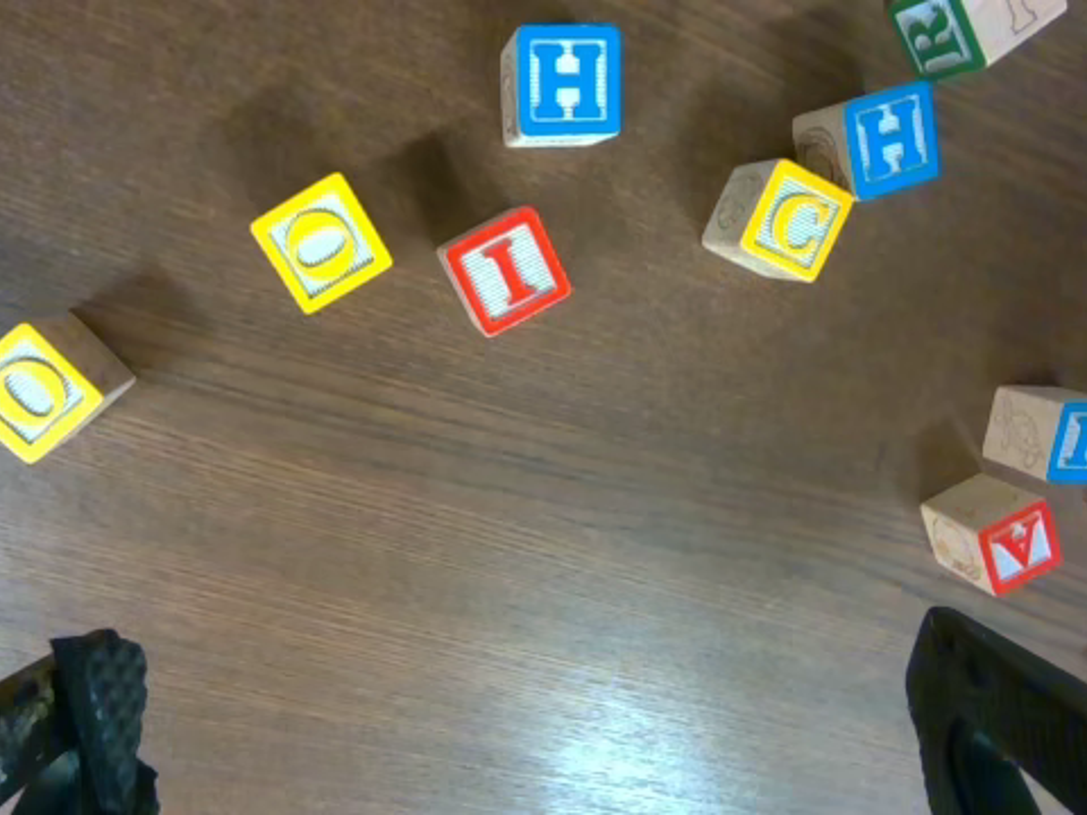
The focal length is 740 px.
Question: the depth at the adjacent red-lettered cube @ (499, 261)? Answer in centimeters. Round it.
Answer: 22 cm

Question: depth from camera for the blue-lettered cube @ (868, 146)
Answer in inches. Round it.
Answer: 9 in

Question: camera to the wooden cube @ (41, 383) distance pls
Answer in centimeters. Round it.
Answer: 21 cm

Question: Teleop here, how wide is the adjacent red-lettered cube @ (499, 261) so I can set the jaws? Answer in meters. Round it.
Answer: 0.03 m

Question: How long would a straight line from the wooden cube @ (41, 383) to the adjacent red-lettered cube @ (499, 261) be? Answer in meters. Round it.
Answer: 0.14 m

